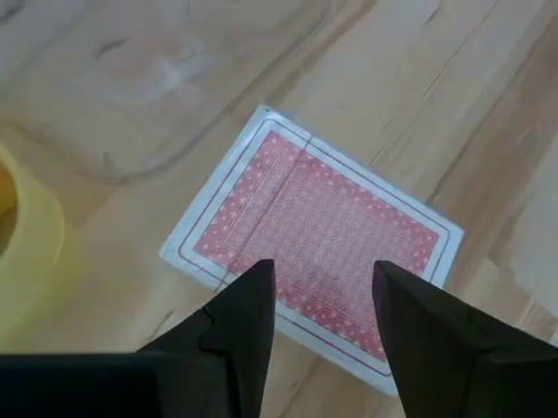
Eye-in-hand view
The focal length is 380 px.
(1) How far from the surface at [209, 20] is the surface at [392, 329]? Answer in a sentence.
Solution: The surface at [392, 329] and the surface at [209, 20] sit about 148 mm from each other.
(2) Say the depth of the surface at [399, 180]. Answer in a sentence.
Solution: The surface at [399, 180] appears at a camera distance of 163 mm.
(3) Determine whether the surface at [392, 329] is positioned at a distance of less than 57 mm from the camera. (yes/no)
Solution: No
(4) The surface at [204, 192] is less than 60 mm from camera, true? (yes/no)
Solution: No
(5) Now find how far the surface at [510, 208] is from the surface at [399, 180]. Answer in a sentence.
Solution: Going straight from the surface at [399, 180] to the surface at [510, 208] covers 57 mm.
(6) is the surface at [209, 20] closer than 400 mm to the camera
(yes/no)
Solution: Yes
(7) What is the depth value of the surface at [308, 106]? Answer in a sentence.
Solution: The depth of the surface at [308, 106] is 165 mm.
